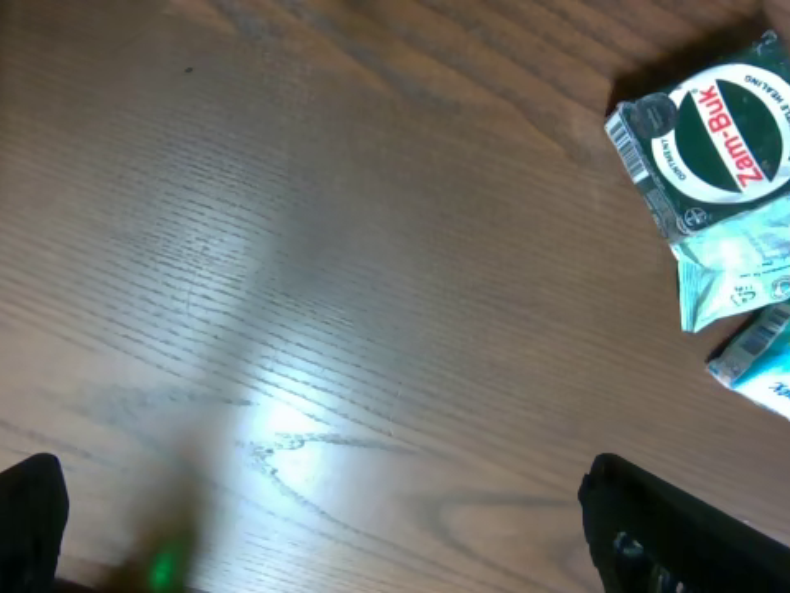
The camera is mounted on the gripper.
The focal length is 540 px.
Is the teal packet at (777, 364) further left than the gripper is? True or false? false
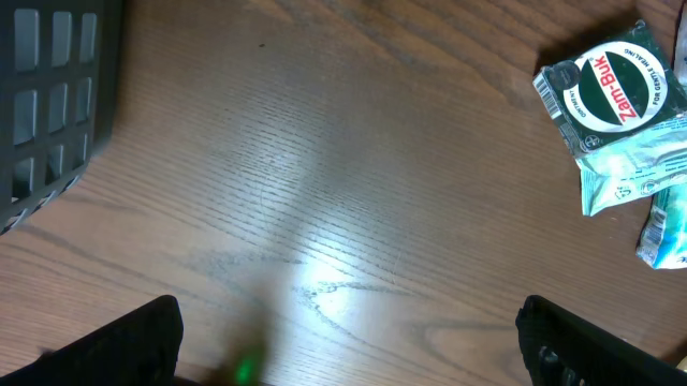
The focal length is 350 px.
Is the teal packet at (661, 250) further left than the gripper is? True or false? false
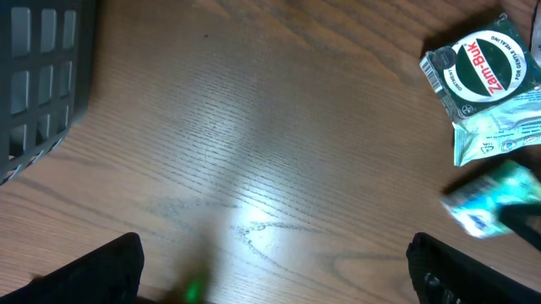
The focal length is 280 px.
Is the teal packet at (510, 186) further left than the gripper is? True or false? false
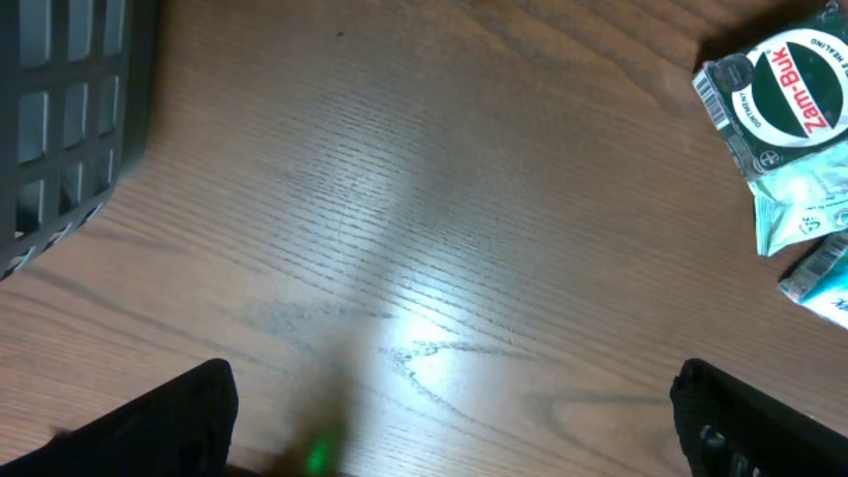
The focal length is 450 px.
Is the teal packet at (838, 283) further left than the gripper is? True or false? false
